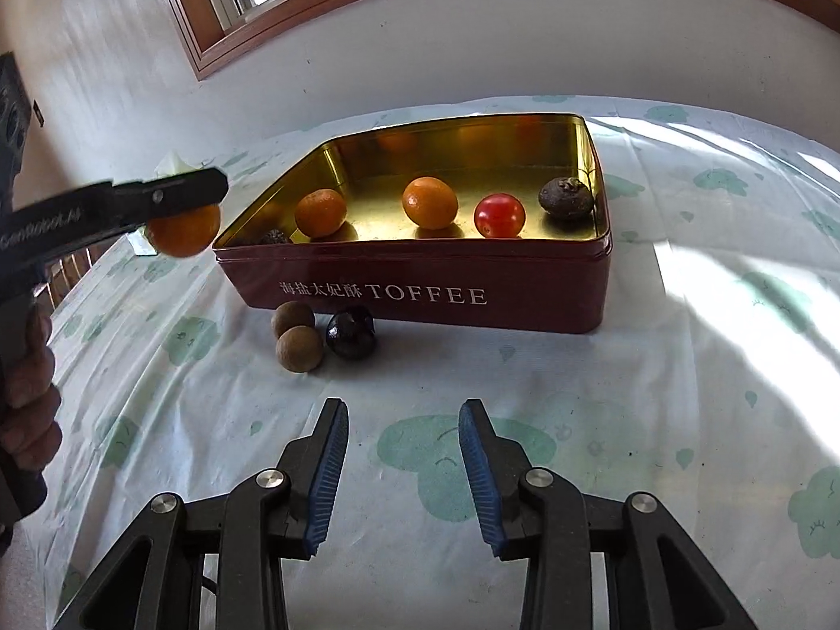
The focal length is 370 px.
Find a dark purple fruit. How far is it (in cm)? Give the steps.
Pixel: (349, 334)
Edges: (346, 309), (354, 359)
Size in pixels = sqrt((354 - 346)^2 + (359 - 309)^2) = 51 px
Physical size ≈ 2.4 cm
Depth = focal length * physical size / size in pixels = 370 * 2.4 / 51 = 17.4 cm
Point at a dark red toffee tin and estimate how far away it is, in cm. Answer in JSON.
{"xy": [546, 278], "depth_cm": 14.0}
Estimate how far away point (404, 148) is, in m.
0.300
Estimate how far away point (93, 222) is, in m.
0.089
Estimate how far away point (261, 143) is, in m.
0.636
